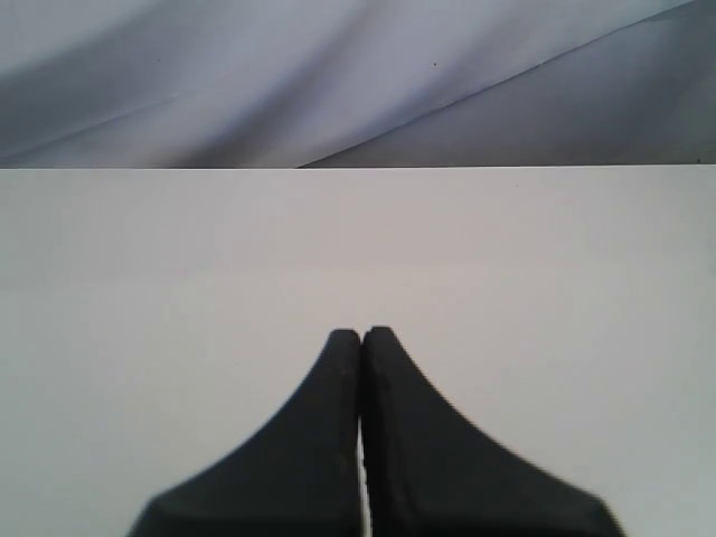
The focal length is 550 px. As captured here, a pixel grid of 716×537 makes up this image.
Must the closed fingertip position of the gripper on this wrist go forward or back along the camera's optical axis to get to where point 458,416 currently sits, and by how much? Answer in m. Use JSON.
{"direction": "back", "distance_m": 0.038}

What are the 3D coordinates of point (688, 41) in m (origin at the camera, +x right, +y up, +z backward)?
(0.531, 0.322, -0.888)

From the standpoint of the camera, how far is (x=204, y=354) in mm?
396

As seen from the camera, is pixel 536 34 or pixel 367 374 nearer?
pixel 367 374

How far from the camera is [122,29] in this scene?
2.647 ft

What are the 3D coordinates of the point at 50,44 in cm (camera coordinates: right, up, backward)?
(-44.4, 29.0, -80.9)

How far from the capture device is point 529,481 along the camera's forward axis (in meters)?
0.061

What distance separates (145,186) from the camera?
0.641 m

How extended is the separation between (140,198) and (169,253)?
13.2 centimetres

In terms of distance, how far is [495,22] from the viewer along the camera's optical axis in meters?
0.854

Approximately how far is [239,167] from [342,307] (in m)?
0.573

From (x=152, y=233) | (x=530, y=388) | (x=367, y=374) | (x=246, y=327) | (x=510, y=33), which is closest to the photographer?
(x=367, y=374)

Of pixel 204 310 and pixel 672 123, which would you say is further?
pixel 672 123

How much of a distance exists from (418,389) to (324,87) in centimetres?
84.7

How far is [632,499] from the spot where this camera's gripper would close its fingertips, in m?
0.256

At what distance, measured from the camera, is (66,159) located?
3.014 ft

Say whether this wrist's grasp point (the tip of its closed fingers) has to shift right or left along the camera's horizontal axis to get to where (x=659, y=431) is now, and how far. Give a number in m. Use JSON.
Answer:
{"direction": "right", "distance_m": 0.184}

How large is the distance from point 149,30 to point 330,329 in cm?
61.0

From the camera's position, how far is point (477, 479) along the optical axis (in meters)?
0.061

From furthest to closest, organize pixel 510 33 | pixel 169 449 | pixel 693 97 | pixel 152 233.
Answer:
pixel 693 97 → pixel 510 33 → pixel 152 233 → pixel 169 449

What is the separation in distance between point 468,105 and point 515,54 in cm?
10.6

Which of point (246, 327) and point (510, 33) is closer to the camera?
point (246, 327)

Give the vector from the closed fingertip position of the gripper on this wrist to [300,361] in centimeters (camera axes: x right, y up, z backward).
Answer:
(-4.1, -5.2, -27.1)

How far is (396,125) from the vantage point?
3.088 feet

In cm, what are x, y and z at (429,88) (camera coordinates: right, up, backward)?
(12.0, 25.5, -90.7)

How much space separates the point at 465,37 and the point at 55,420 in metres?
0.763

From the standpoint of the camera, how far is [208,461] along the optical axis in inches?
12.55
